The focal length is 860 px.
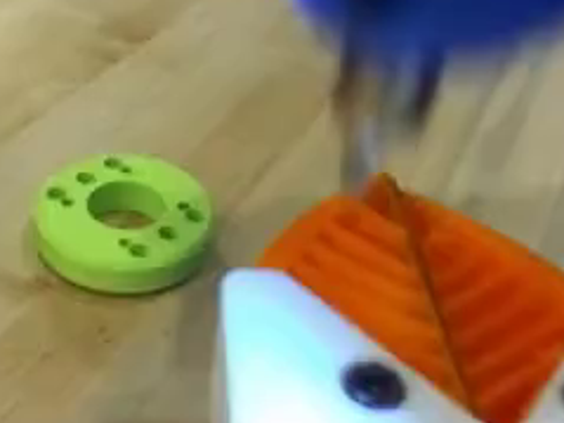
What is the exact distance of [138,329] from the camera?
38.1 cm

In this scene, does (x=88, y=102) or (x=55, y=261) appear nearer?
(x=55, y=261)

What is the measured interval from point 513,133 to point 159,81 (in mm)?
226

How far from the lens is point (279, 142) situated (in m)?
0.514

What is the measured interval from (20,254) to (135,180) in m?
0.068

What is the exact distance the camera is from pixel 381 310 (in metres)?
0.132

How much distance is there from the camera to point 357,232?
14.8 centimetres

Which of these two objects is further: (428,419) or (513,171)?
(513,171)

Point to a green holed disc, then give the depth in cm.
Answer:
(123, 220), 43.1 cm

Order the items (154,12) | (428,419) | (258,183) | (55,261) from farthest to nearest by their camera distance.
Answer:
(154,12), (258,183), (55,261), (428,419)

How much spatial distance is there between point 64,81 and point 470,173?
25.6cm

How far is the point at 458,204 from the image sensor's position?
0.487 meters

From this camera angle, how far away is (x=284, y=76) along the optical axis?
57.6 centimetres

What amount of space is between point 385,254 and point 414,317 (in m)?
0.016

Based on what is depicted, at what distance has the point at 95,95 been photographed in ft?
1.728

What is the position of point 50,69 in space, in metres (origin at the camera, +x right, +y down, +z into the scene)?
(-0.151, -0.092, 0.545)

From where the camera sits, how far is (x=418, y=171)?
1.676 feet

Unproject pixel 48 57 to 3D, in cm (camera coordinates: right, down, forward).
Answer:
(-15.5, -10.2, 55.5)
